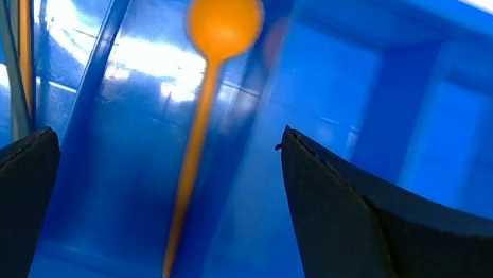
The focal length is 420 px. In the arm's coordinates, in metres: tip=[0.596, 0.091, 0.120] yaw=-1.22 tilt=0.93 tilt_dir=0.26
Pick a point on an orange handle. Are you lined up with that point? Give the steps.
Orange handle: pixel (199, 127)
Where the gripper would land if it went straight down: (157, 125)
Error right in the image ≈ 0.024 m
Error up in the image ≈ -0.001 m
Image right, in the arm's axes = (cos(yaw), sin(yaw)) = (cos(-1.22), sin(-1.22)) = (0.344, -0.939)
Image up, in the arm's axes = (-sin(yaw), cos(yaw)) = (0.939, 0.344)
Move = error right × image right + error up × image up = 0.024 × (0.344, -0.939) + (-0.001) × (0.939, 0.344) = (0.007, -0.023) m
Target = tip + move = (0.596, 0.091) + (0.007, -0.023) = (0.603, 0.068) m
Distance to move = √(0.007² + (-0.023)²) = 0.024 m
Lined up (within 0.02 m)? 0.024 ≥ 0.02, so no
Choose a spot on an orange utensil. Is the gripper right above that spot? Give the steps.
Orange utensil: pixel (225, 15)
Where the gripper would land if it went straight down: (157, 125)
Error right in the image ≈ 0.036 m
Error up in the image ≈ 0.061 m
Image right, in the arm's axes = (cos(yaw), sin(yaw)) = (cos(-1.22), sin(-1.22)) = (0.344, -0.939)
Image up, in the arm's axes = (-sin(yaw), cos(yaw)) = (0.939, 0.344)
Move = error right × image right + error up × image up = 0.036 × (0.344, -0.939) + 0.061 × (0.939, 0.344) = (0.070, -0.013) m
Target = tip + move = (0.596, 0.091) + (0.070, -0.013) = (0.666, 0.078) m
Distance to move = √(0.070² + (-0.013)²) = 0.071 m
Lined up (within 0.02 m)? 0.071 ≥ 0.02, so no
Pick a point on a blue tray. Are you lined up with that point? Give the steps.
Blue tray: pixel (404, 79)
Where the gripper would land if it went straight down: (157, 125)
Error right in the image ≈ 0.136 m
Error up in the image ≈ 0.027 m
Image right, in the arm's axes = (cos(yaw), sin(yaw)) = (cos(-1.22), sin(-1.22)) = (0.344, -0.939)
Image up, in the arm's axes = (-sin(yaw), cos(yaw)) = (0.939, 0.344)
Move = error right × image right + error up × image up = 0.136 × (0.344, -0.939) + 0.027 × (0.939, 0.344) = (0.072, -0.118) m
Target = tip + move = (0.596, 0.091) + (0.072, -0.118) = (0.668, -0.027) m
Distance to move = √(0.072² + (-0.118)²) = 0.138 m
Lined up (within 0.02 m)? 0.138 ≥ 0.02, so no
